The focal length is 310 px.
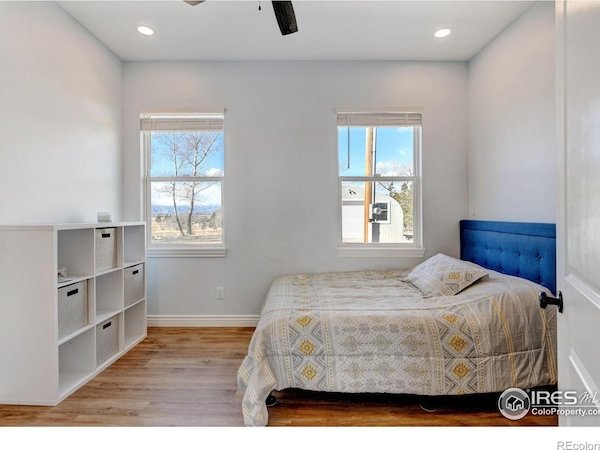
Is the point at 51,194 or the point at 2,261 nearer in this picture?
the point at 2,261

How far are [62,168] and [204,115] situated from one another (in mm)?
1354

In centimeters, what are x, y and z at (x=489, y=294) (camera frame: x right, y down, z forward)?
(121, 44, 196)

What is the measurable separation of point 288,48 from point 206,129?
112 centimetres

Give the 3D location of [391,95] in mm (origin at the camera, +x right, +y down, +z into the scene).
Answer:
(936, -1323, 3143)

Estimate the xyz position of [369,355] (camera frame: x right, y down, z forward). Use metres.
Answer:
(0.40, 0.75, 1.76)

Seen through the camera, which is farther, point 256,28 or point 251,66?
point 251,66

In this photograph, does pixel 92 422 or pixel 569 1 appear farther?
pixel 92 422

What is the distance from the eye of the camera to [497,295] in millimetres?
1918

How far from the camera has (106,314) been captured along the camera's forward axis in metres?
2.44

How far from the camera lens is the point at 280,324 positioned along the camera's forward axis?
181 cm

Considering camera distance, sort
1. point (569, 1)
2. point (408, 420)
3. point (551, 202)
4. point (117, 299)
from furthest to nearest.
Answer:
point (117, 299) > point (551, 202) > point (408, 420) > point (569, 1)

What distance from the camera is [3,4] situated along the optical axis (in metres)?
1.91

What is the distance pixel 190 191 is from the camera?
3.25 meters

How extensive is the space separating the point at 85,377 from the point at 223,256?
4.75ft

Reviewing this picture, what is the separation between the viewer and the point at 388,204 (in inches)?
129

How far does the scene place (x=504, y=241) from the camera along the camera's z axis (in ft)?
8.29

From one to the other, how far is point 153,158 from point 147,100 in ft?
1.91

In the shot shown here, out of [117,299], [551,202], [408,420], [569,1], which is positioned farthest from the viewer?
[117,299]

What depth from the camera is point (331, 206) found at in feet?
10.4

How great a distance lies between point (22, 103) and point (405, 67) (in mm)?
3215

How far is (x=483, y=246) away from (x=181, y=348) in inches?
112

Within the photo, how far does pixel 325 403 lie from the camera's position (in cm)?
185
